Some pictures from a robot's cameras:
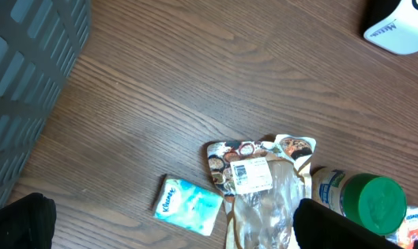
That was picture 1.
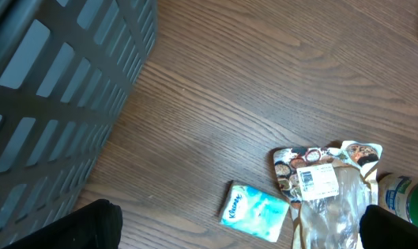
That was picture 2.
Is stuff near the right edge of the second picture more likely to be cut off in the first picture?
no

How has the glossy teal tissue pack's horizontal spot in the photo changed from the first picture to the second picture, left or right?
right

